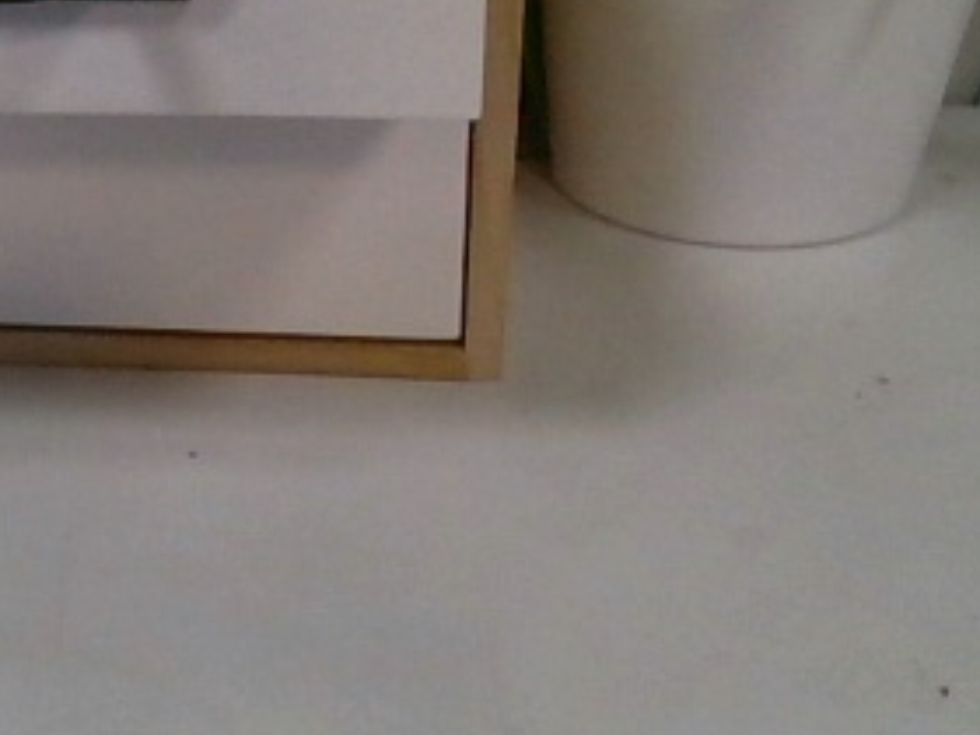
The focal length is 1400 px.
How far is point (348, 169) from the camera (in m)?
0.40
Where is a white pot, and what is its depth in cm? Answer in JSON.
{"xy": [761, 43], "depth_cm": 46.7}
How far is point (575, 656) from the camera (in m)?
0.33
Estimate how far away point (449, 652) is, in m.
0.33
